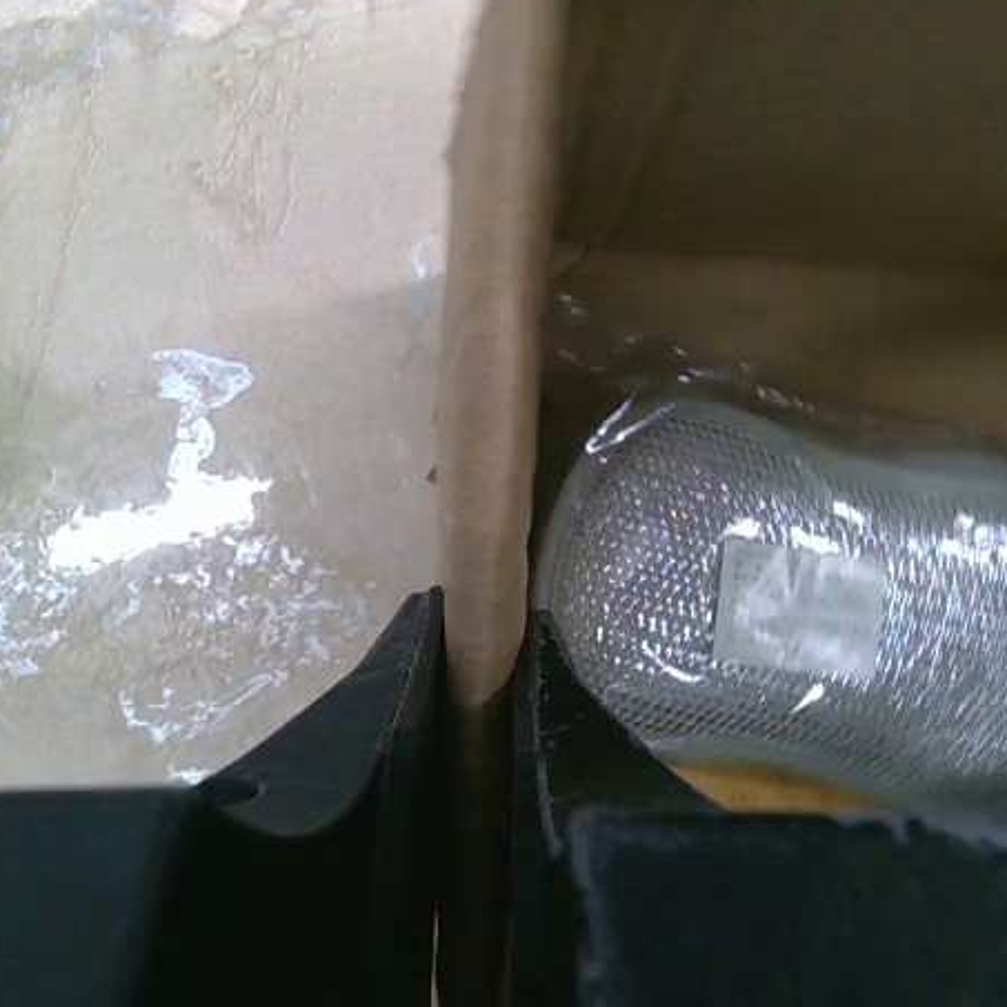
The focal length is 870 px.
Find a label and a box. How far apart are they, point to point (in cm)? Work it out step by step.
Label: pixel (801, 612), depth ≈ 21.3 cm
Box: pixel (914, 178), depth ≈ 20.2 cm
Offset in the image plane ≈ 10.6 cm
Depth offset = 21.3 - 20.2 = 1.1 cm
Total distance = √(offset in the image plane² + depth offset²) = √(10.6² + 1.1²) = 10.7 cm
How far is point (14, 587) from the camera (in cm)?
28.1
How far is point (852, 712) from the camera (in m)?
0.21
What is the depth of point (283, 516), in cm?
29.5
